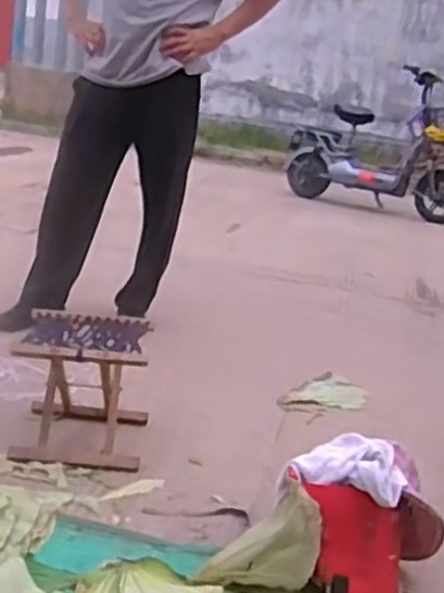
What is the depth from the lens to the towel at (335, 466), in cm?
149.2
